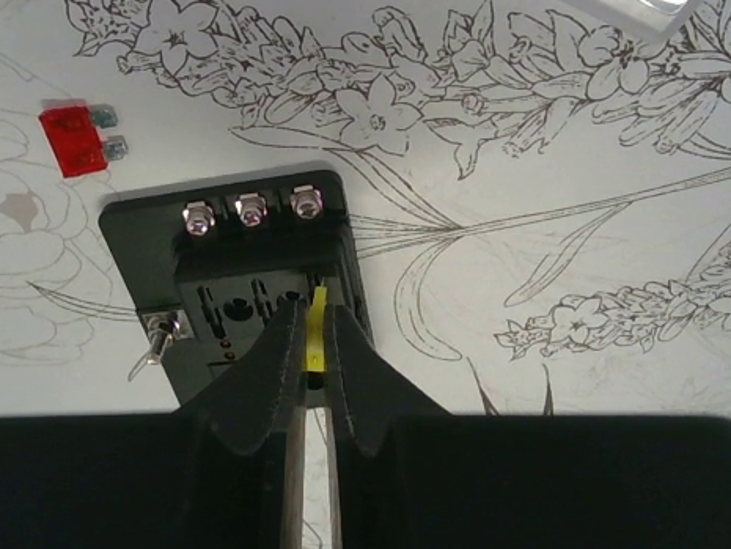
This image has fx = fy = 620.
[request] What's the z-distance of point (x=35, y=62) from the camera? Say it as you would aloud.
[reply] Fifteen centimetres
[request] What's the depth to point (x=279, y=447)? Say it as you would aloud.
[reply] Seven centimetres
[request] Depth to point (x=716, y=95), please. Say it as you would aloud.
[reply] Sixteen centimetres
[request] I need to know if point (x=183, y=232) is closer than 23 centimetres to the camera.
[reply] Yes
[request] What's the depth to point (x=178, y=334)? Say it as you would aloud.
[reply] Nineteen centimetres
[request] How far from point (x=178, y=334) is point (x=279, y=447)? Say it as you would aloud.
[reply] Fourteen centimetres
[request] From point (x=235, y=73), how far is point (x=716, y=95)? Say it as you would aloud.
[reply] Twelve centimetres
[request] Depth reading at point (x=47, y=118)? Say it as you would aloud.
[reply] Fifteen centimetres
